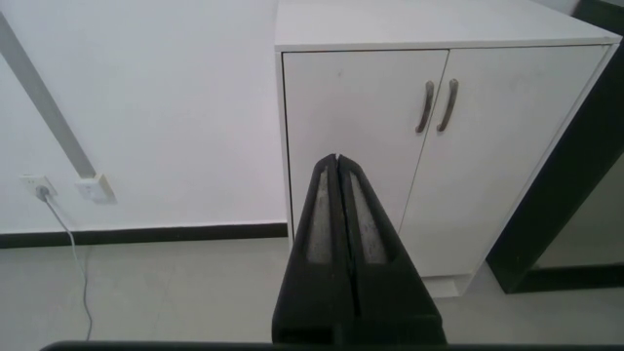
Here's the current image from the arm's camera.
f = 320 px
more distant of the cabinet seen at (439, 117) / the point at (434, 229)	the point at (434, 229)
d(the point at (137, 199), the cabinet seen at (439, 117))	83.3cm
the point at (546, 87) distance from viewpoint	47.0cm
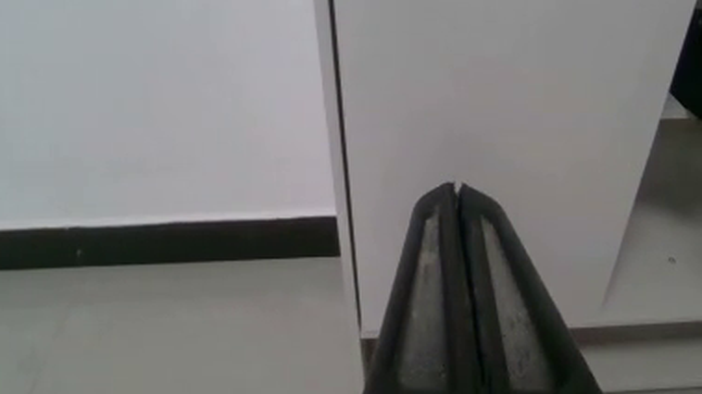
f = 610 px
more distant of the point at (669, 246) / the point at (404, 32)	the point at (669, 246)
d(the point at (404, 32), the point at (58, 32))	44.0cm
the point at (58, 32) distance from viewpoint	65.4cm
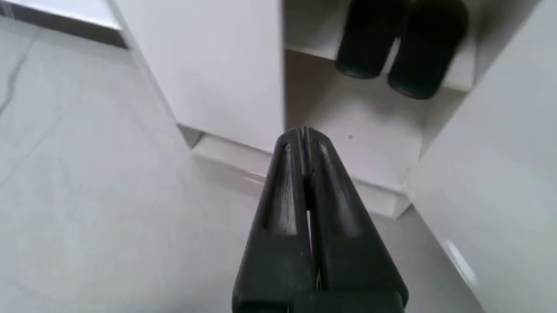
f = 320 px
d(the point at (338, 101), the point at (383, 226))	29.4cm
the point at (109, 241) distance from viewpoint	71.9cm
